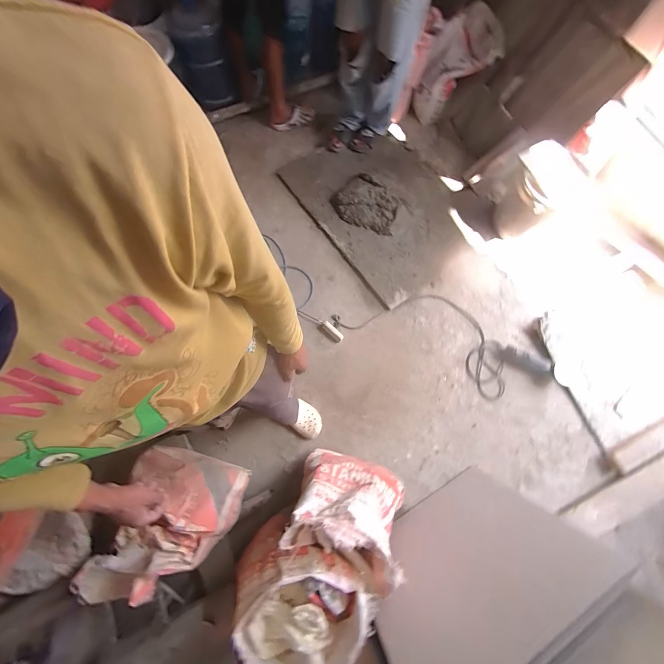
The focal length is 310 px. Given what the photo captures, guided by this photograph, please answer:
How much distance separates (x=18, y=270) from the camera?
0.475 feet

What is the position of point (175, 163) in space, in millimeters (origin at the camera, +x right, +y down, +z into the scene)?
(-79, -85, 158)

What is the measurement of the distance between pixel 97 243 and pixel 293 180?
1.634 meters

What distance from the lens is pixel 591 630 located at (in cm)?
68.1

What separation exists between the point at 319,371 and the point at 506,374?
81.6 centimetres

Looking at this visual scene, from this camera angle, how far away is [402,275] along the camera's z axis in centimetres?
147.5

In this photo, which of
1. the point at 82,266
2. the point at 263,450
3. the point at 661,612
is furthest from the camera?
the point at 263,450

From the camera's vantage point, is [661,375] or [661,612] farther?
[661,375]

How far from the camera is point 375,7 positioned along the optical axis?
3.620 feet

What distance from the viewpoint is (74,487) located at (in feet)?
1.568

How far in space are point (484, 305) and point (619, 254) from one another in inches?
30.15

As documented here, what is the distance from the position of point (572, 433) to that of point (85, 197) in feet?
5.572

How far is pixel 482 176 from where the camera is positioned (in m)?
1.620

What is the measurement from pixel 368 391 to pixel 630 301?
1.367 meters

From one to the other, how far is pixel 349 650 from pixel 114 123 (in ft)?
3.694

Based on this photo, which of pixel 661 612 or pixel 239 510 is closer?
pixel 661 612

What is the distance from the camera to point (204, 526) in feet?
3.155

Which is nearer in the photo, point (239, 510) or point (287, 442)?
point (239, 510)

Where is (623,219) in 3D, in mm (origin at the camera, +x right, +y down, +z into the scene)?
(1428, -549, 1543)

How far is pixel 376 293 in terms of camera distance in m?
1.468

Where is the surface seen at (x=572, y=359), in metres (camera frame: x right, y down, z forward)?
(1.107, 0.125, 1.448)

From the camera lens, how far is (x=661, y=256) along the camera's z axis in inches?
60.19

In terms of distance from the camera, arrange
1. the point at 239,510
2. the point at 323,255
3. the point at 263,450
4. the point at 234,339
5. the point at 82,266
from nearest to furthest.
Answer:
the point at 82,266, the point at 234,339, the point at 239,510, the point at 263,450, the point at 323,255
